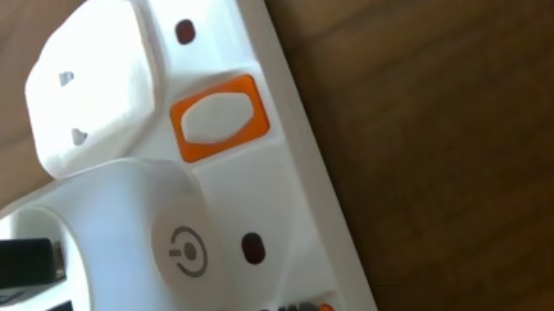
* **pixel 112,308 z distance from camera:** 7.9 centimetres
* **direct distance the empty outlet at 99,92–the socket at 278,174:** 5.3 centimetres
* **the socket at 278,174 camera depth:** 10.9 centimetres
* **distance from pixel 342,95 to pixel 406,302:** 5.2 centimetres
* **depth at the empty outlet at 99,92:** 12.7 centimetres
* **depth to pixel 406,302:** 11.1 centimetres
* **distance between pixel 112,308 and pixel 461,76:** 8.6 centimetres
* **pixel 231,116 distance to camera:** 11.3 centimetres
